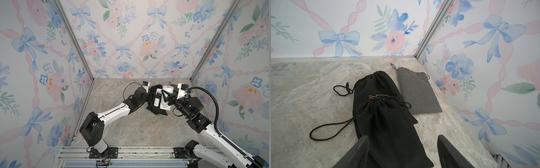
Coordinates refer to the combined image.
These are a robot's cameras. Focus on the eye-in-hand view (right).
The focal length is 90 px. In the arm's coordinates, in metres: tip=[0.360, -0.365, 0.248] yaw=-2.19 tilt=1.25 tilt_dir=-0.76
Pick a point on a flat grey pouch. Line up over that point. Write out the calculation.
Flat grey pouch: at (417, 93)
Where the gripper would land: (368, 164)
Offset right in the picture ≈ 0.165 m
Offset up in the picture ≈ 0.255 m
Picture right, in the arm's axes = (cos(yaw), sin(yaw)) = (cos(-2.19), sin(-2.19)) = (-0.580, -0.814)
Picture up, in the arm's axes = (-sin(yaw), cos(yaw)) = (0.814, -0.580)
Move = offset right × picture right + offset up × picture up = 0.165 × (-0.580, -0.814) + 0.255 × (0.814, -0.580) = (0.112, -0.282) m
Goal = tip + move = (0.360, -0.365) + (0.112, -0.282) = (0.472, -0.647) m
Length of the move = √(0.112² + (-0.282)²) = 0.303 m
Lined up to begin with (within 0.02 m)? 0.303 ≥ 0.02, so no
